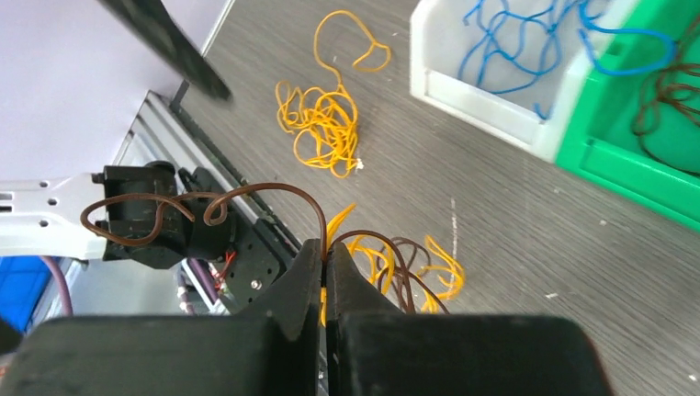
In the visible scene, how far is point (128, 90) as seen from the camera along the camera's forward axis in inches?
23.45

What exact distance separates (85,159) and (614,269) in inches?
27.39

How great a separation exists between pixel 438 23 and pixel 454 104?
0.187 ft

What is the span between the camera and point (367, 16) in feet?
1.311

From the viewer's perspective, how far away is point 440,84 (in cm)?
29.7

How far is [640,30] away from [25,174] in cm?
72.3

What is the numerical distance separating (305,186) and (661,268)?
0.290 m

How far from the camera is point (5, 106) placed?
50.1cm

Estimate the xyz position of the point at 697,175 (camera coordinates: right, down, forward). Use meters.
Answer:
(0.201, -0.013, 0.238)

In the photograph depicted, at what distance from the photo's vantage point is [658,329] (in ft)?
0.787

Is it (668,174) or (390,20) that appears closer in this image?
(668,174)

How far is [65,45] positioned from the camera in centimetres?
50.9

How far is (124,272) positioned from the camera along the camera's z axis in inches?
22.43

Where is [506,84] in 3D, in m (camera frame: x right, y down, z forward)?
(0.119, -0.086, 0.308)

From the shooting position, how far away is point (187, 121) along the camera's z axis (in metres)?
0.557

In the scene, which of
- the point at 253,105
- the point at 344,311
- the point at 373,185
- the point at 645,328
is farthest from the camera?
the point at 253,105

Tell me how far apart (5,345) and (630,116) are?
1.075 ft

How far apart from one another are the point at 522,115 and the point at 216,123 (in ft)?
1.255

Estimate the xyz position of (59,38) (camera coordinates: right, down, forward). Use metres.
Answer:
(-0.382, -0.210, 0.500)

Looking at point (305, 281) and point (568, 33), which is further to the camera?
point (568, 33)

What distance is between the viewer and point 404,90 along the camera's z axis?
0.362 metres

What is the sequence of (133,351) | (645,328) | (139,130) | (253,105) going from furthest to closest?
(139,130) → (253,105) → (645,328) → (133,351)

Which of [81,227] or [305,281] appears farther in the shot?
[81,227]
